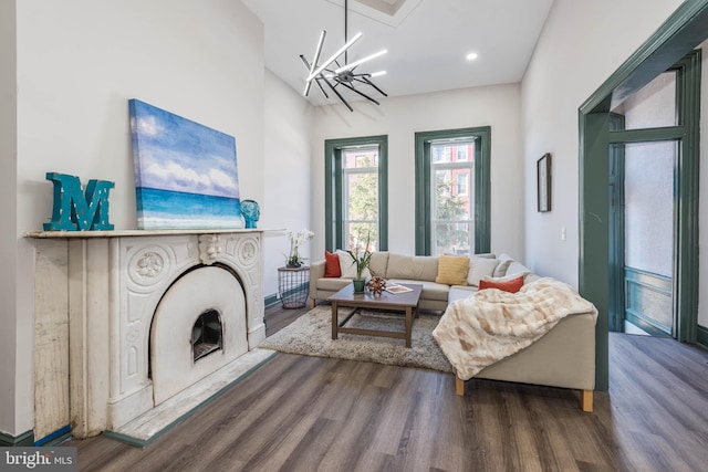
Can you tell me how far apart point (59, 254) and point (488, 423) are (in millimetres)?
2749

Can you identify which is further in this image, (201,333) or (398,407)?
(201,333)

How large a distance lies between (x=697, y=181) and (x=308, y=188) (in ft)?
16.7

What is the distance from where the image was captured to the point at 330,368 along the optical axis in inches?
106

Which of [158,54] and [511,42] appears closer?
[158,54]

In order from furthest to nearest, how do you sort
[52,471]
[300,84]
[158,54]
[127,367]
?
[300,84] → [158,54] → [127,367] → [52,471]

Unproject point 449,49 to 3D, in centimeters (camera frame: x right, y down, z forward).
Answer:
(123, -241, 401)

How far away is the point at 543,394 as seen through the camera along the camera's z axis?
2.30 m

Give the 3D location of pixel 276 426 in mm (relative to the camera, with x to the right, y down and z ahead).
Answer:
(-484, 1182, 1932)

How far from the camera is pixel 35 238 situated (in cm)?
167

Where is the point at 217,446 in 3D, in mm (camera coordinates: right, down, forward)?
(-772, 1187, 1757)

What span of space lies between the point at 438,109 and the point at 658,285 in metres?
3.80

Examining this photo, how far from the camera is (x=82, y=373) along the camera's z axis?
5.99 feet

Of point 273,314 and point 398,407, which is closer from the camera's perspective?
point 398,407

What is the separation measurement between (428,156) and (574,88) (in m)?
3.00

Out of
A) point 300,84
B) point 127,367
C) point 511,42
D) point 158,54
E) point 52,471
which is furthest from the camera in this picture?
point 300,84

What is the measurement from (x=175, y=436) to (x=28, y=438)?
72 cm

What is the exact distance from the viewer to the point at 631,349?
306 cm

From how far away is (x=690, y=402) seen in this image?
2158mm

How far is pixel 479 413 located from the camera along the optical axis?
2.05 m

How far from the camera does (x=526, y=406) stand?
2.14 meters

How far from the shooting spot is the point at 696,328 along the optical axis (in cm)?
313

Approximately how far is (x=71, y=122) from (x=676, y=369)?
4.82 metres
